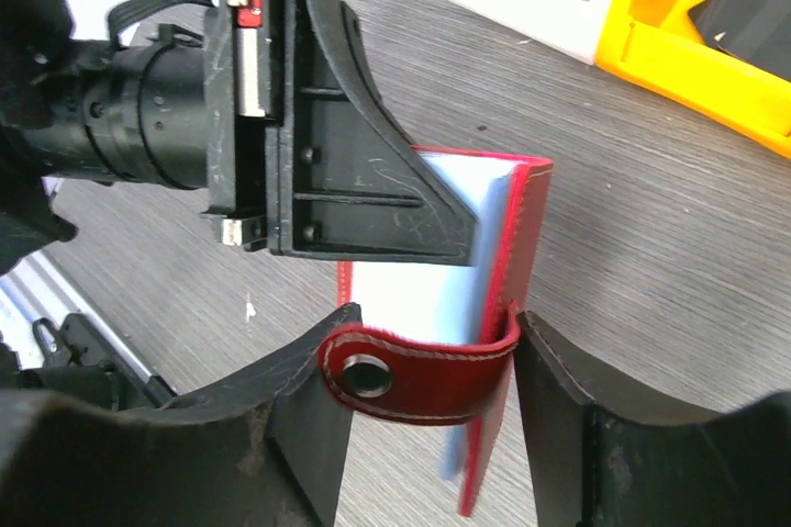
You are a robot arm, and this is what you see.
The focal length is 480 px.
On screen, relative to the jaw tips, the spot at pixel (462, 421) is lower.
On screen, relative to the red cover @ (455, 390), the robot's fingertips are higher.
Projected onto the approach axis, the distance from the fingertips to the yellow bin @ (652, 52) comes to 15 centimeters.
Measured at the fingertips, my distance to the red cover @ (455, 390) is 4 centimeters.
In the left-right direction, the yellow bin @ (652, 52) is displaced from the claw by 11 centimeters to the right.
